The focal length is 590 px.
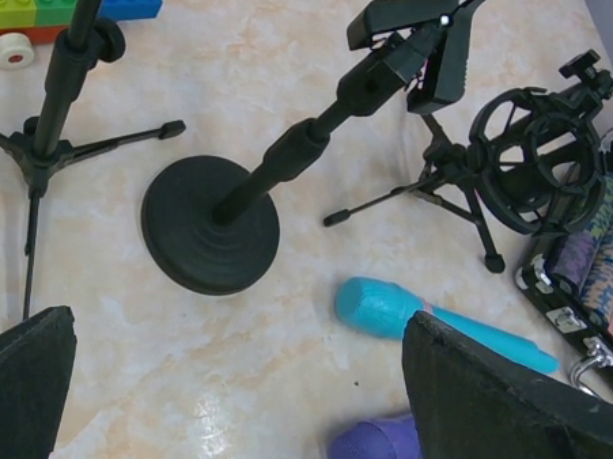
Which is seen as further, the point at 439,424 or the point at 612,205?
the point at 612,205

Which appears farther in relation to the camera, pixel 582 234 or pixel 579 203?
pixel 582 234

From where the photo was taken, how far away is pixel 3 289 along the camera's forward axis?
1.163ft

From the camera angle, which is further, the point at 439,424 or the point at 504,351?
the point at 504,351

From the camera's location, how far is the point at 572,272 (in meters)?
0.588

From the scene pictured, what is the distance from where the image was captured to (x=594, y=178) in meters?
0.389

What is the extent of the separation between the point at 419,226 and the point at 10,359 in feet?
1.616

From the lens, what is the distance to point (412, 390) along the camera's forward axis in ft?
0.468

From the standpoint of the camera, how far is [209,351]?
16.36 inches

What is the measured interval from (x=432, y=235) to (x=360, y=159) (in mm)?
99

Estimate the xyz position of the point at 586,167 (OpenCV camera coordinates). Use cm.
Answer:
(17.0, -3.8, 38.6)

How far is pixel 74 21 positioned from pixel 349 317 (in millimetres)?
296

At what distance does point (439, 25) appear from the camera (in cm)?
24.0

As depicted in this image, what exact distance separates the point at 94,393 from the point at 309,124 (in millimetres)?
217

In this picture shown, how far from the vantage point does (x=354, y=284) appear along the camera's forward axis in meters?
0.464

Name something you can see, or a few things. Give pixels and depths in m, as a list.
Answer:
- purple microphone [373,451]: 0.406 m
- round-base stand [211,241]: 0.427 m

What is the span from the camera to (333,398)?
455 millimetres

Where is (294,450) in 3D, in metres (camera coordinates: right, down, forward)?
(-0.010, 0.161, 0.424)
